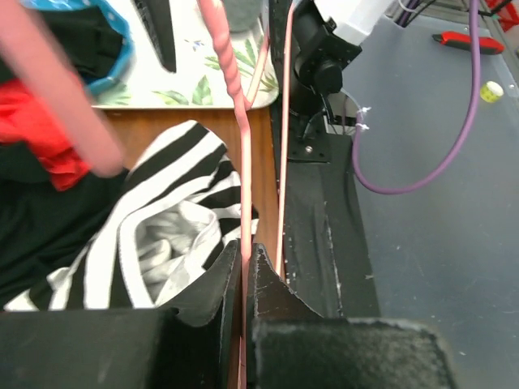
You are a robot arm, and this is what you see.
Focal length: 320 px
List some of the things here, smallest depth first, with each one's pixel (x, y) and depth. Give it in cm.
black cloth: [43, 228], 29.4 cm
red cloth: [23, 117], 29.9 cm
black and white striped cloth: [177, 210], 30.5 cm
black cloth: [85, 36], 39.0 cm
white leaf-patterned tray: [198, 82], 44.8 cm
red utility knife: [488, 45], 66.2 cm

